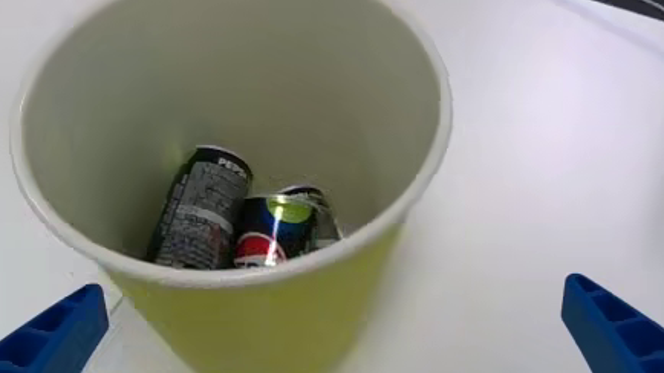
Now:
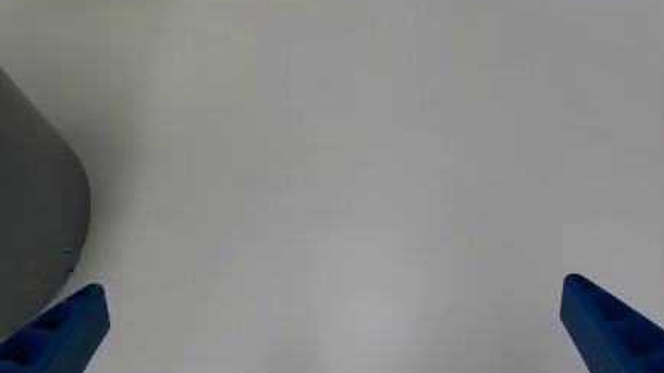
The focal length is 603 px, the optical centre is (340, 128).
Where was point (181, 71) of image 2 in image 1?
out of view
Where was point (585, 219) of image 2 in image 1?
out of view
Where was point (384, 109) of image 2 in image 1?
out of view
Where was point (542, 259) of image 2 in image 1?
out of view
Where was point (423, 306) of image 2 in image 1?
out of view
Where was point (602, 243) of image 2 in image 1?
out of view
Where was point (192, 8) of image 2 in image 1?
out of view
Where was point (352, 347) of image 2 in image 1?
out of view
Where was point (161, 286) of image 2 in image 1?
out of view
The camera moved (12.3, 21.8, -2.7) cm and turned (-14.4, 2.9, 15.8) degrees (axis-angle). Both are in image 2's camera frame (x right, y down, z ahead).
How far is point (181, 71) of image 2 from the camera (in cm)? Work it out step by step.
In image 1: out of view, so can't triangulate
Estimated depth ≈ 42.7 cm
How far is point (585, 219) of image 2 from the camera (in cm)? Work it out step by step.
In image 1: out of view, so can't triangulate
Estimated depth ≈ 35.7 cm
